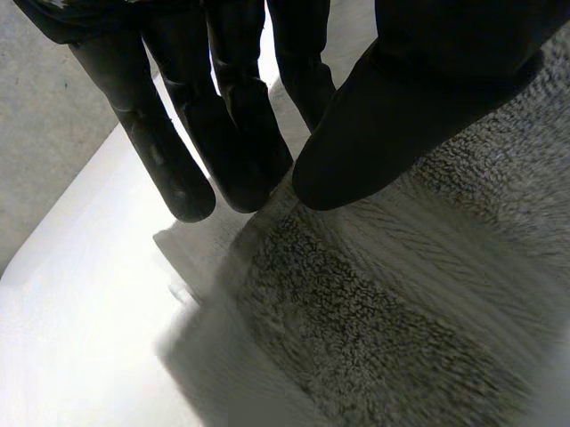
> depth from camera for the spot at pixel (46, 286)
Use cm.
Its depth is about 46 cm.
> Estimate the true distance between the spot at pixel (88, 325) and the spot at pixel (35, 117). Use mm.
~417 mm
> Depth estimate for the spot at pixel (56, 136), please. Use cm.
It's roughly 60 cm from the lens.
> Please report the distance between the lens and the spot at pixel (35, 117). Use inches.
Somewhere near 23 in.
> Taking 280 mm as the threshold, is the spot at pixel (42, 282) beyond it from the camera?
Yes
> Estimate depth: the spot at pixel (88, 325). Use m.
Maybe 0.35 m.
